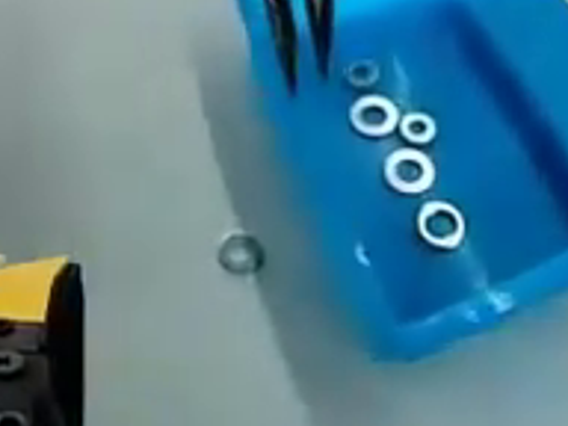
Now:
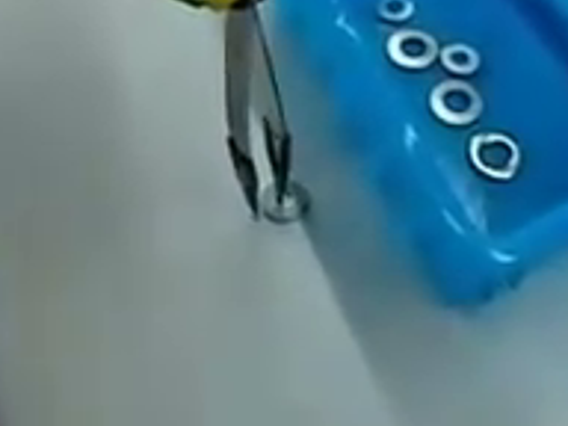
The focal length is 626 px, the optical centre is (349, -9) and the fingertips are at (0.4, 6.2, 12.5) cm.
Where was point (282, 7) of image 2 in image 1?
[256, 71]
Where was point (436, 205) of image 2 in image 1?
[378, 274]
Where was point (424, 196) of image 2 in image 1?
[368, 264]
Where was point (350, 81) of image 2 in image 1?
[312, 144]
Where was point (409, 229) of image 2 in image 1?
[353, 293]
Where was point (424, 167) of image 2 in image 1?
[371, 234]
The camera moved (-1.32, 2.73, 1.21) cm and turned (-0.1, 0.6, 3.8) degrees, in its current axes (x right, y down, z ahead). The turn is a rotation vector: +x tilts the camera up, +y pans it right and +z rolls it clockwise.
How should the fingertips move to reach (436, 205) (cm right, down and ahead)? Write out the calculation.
Match in image 1: (378, 274)
Lens distortion: too large to triangulate
Estimated depth: about 14.7 cm
Right of the camera: about 2.1 cm
Down from the camera: about 5.3 cm
From the fingertips = (right, down, depth) - fingertips = (2.1, 5.3, 14.7) - (0.4, 6.2, 12.5) = (1.7, -0.9, 2.2) cm
Is that point where the fingertips would close? no
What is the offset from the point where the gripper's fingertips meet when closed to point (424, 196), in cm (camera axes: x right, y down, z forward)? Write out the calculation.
Match in image 1: (368, 264)
Lens distortion: too large to triangulate
Estimated depth: about 15.4 cm
Right of the camera: about 1.9 cm
Down from the camera: about 5.3 cm
From the fingertips = (right, down, depth) - fingertips = (1.9, 5.3, 15.4) - (0.4, 6.2, 12.5) = (1.5, -0.9, 2.9) cm
Is that point where the fingertips would close? no
